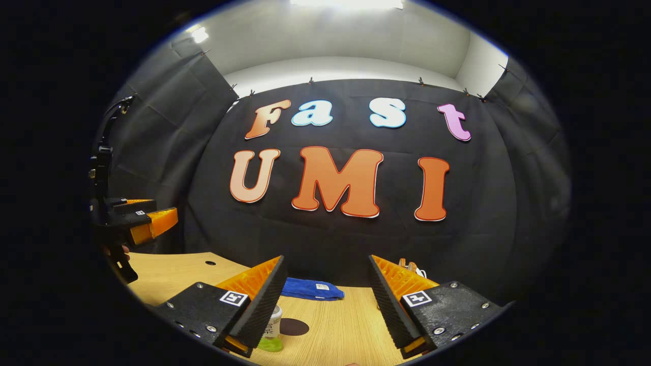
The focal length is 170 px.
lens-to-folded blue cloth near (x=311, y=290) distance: 49 cm
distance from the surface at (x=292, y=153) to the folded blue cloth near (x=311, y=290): 68 cm
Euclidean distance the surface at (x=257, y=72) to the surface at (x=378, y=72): 136 cm
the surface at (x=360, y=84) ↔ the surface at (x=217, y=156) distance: 114 cm
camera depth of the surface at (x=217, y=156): 92 cm
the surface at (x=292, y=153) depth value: 77 cm
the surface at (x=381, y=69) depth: 105 cm
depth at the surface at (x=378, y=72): 106 cm
